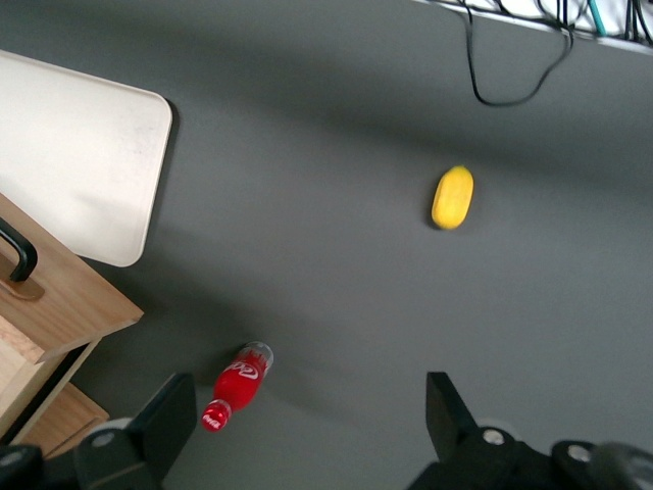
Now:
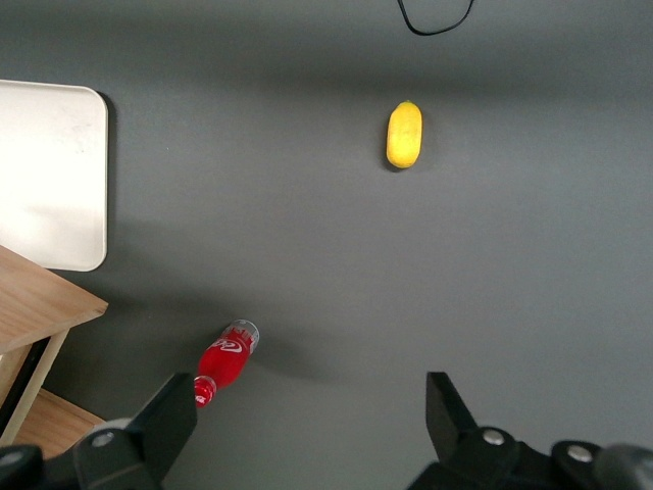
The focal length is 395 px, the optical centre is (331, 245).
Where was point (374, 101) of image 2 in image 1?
[430, 159]
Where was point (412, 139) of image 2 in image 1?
[461, 203]
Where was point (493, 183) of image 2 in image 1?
[529, 258]
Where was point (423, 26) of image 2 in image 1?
[489, 96]
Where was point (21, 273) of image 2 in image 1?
[71, 271]
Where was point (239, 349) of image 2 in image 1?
[255, 375]
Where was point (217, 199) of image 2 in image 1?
[259, 223]
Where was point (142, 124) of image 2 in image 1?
[202, 137]
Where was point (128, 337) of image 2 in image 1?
[145, 337]
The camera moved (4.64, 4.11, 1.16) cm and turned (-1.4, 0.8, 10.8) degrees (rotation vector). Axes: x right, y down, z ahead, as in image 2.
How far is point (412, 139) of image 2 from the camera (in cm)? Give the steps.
Match in image 1: (461, 203)
Lens distortion: small
With the camera's turn undone = (461, 203) rotated by (1.4, -0.8, -10.8) degrees = (444, 170)
Shift in x = 444 - 412 = 32 px
Pixels from centre = 444 - 331 = 113 px
Depth = (focal length · move right - pixels from centre · move ahead) / shift = (395 · 4.64 - 113 · 1.16) / 32 = (1832.8 - 131.08) / 32 = 1701.72 / 32 = 53.2 cm
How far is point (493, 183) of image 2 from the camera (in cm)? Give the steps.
Match in image 1: (529, 258)
Lens distortion: small
With the camera's turn undone = (529, 258) rotated by (1.4, -0.8, -10.8) degrees = (520, 212)
Shift in y = 212 - 183 = 29 px
Pixels from centre = 212 - 245 = -33 px
Depth = (focal length · move down - pixels from centre · move ahead) / shift = (395 · 4.11 - (-33) · 1.16) / 29 = (1623.45 - (-38.28)) / 29 = 1661.73 / 29 = 57.3 cm
